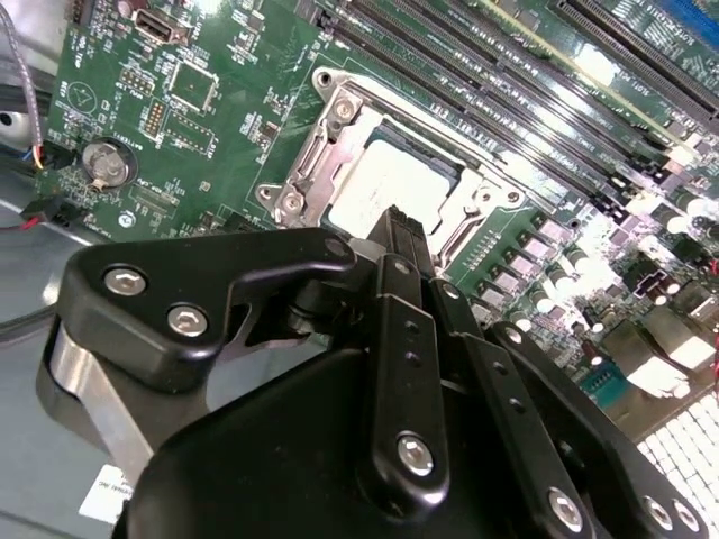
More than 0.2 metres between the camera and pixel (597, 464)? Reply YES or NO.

NO

